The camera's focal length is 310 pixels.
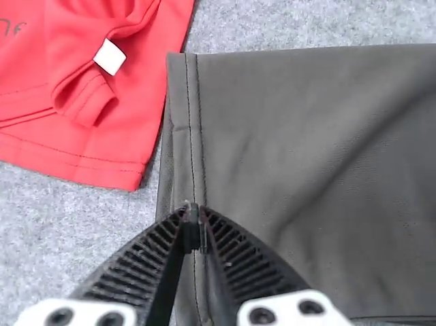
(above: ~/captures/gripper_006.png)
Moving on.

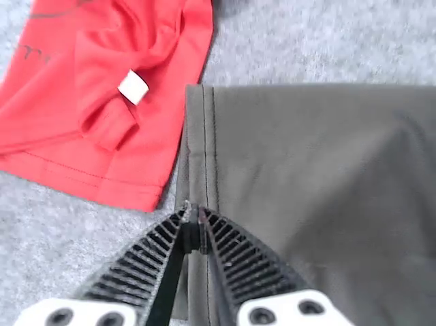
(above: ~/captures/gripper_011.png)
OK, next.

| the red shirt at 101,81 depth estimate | 20.7 centimeters |
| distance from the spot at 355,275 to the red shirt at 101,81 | 19.9 centimeters |
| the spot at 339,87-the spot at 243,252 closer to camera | the spot at 243,252 |
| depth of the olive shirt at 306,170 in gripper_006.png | 18.1 centimeters |
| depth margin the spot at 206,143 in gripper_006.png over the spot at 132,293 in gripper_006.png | 11.1 centimeters |
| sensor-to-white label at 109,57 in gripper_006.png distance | 19.0 centimeters |
